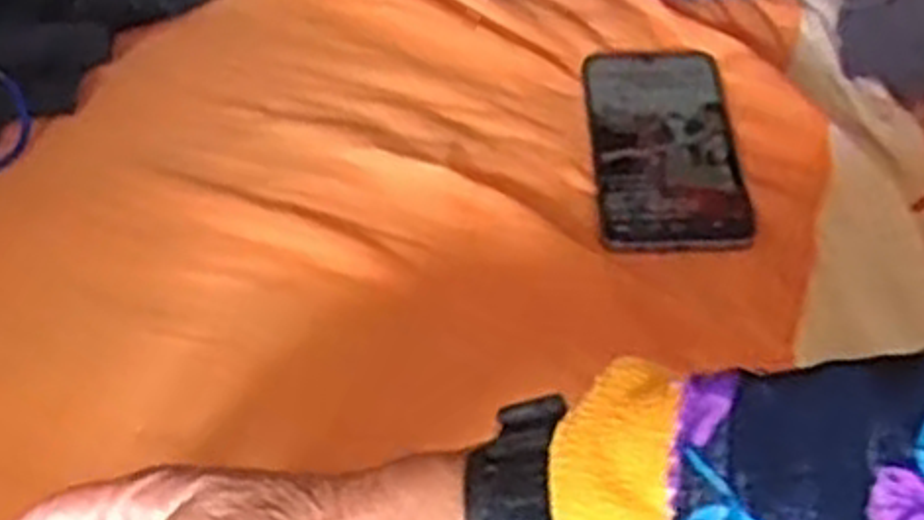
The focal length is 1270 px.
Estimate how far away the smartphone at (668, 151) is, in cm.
68.0
